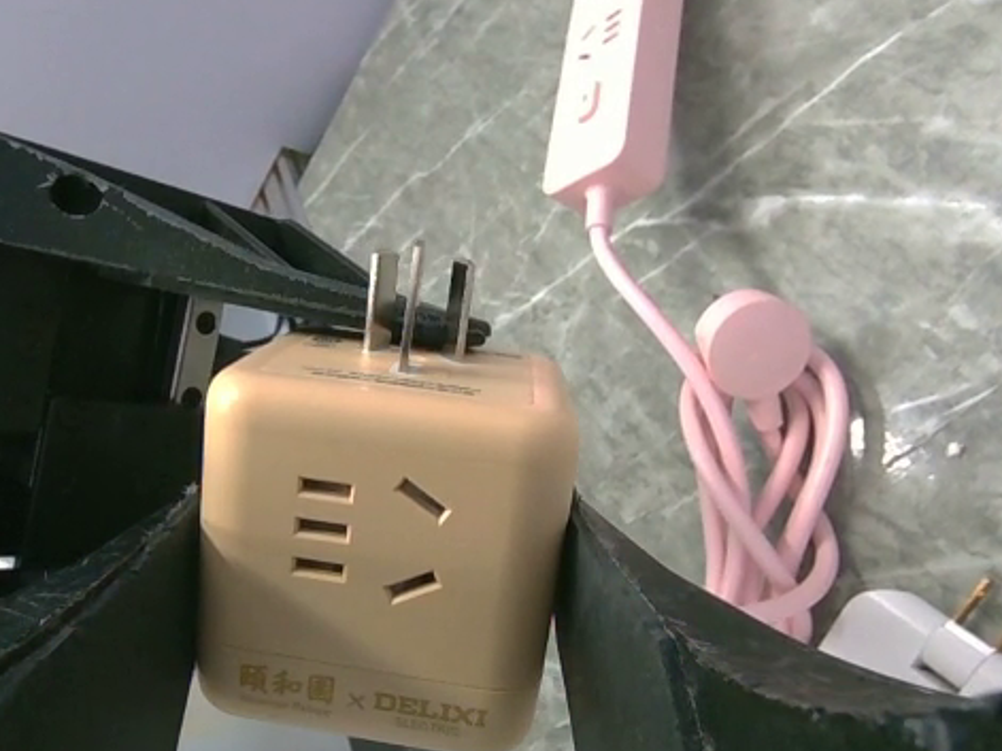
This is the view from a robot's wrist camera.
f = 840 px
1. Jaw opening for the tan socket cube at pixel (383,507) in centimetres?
5.3 cm
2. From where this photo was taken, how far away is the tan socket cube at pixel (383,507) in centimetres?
12.1 cm
